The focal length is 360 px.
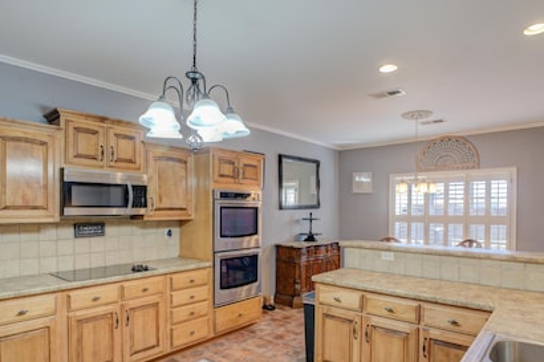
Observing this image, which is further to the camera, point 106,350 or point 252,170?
point 252,170

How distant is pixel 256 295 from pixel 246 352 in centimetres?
84

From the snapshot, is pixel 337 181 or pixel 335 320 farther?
pixel 337 181

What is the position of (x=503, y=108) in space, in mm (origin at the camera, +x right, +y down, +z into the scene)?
(2777, -855, 4458)

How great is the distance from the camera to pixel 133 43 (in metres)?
2.71

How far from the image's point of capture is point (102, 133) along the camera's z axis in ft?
10.3

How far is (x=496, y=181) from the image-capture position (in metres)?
5.61

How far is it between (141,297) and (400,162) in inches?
199

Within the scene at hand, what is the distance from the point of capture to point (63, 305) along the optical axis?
2.64 m

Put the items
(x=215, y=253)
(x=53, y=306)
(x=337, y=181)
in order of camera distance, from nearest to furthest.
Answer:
1. (x=53, y=306)
2. (x=215, y=253)
3. (x=337, y=181)

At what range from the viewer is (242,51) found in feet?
9.31

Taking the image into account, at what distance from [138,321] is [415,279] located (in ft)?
7.80

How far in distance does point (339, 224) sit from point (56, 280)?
5383 millimetres

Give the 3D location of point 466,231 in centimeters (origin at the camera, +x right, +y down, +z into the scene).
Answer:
(313, 83, 580)

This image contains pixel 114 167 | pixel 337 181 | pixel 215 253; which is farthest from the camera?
pixel 337 181

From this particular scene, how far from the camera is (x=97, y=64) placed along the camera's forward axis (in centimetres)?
308

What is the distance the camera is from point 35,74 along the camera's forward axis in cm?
311

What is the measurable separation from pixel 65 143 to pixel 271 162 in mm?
3064

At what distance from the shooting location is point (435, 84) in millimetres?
3577

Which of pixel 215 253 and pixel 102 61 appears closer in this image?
pixel 102 61

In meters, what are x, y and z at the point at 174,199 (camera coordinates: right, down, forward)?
(-1.00, 0.20, 3.70)

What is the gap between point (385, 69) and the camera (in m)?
3.22

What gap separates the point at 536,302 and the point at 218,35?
2648mm
